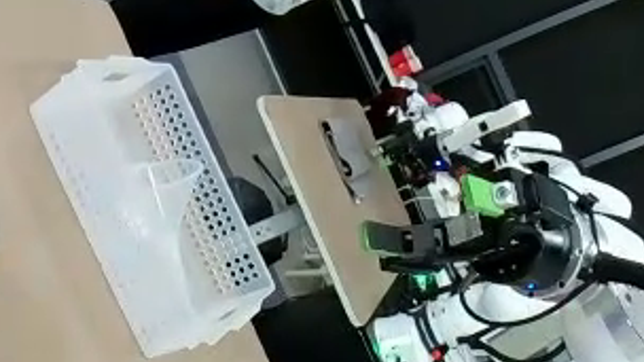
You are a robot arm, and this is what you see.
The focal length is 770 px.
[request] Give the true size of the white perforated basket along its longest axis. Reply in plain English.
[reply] It's 29.0 centimeters long.
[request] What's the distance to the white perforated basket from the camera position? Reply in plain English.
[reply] It's roughly 67.3 centimeters from the lens.
